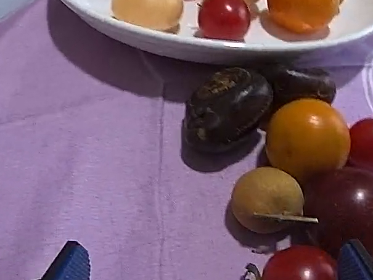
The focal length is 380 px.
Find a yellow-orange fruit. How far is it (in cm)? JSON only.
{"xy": [307, 140], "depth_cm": 15.3}
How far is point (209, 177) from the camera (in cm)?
17.4
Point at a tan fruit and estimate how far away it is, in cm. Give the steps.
Pixel: (266, 199)
Edges: (233, 189), (302, 213)
Size in the image = sqrt((302 - 233)^2 + (213 - 189)^2) = 73 px
Physical size: about 2.9 cm
Distance from the camera = focal length * physical size / size in the image = 380 * 2.9 / 73 = 15.1 cm
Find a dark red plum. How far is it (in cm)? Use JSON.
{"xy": [354, 211], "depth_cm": 13.1}
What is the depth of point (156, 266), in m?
0.14
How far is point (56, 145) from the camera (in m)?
0.18
